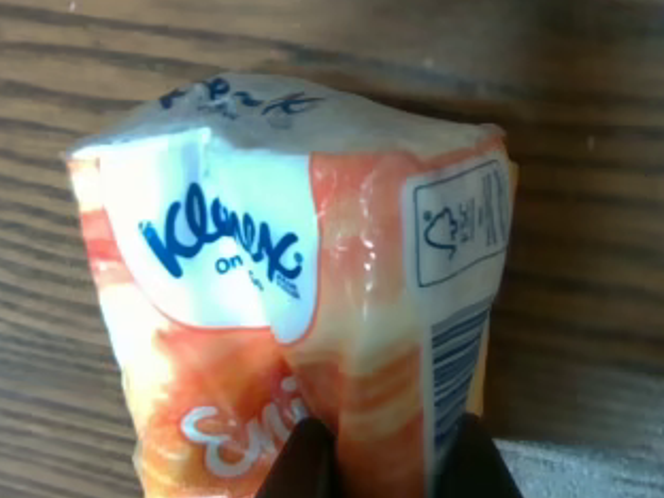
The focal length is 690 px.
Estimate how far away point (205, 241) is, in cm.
8.0
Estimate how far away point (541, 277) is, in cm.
9.5
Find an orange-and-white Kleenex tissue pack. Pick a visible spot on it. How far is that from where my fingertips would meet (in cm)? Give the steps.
Where the fingertips would meet: at (367, 457), depth ≈ 9.5 cm
Orange-and-white Kleenex tissue pack: at (294, 209), depth ≈ 7.2 cm
Ahead = object depth − fingertip depth = 7.2 − 9.5 = -2.3 cm
Right of the fingertips ≈ -0.7 cm
Down from the fingertips ≈ -3.4 cm
Straight-line distance = √(ahead² + right² + down²) = √((-2.3)² + (-0.7)² + (-3.4)²) = 4.2 cm
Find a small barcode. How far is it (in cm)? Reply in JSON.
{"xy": [454, 339], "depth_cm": 7.7}
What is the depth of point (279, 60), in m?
0.099
